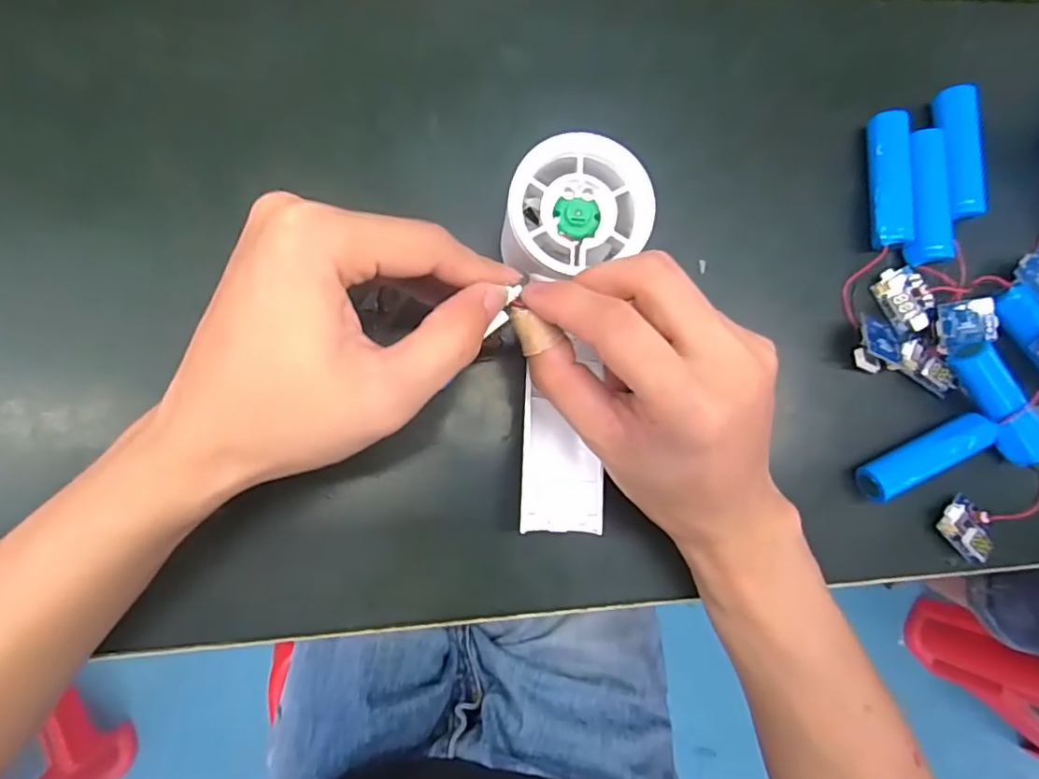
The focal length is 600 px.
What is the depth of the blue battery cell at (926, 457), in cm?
28.9
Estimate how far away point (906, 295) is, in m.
0.298
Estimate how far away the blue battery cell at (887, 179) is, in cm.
30.4
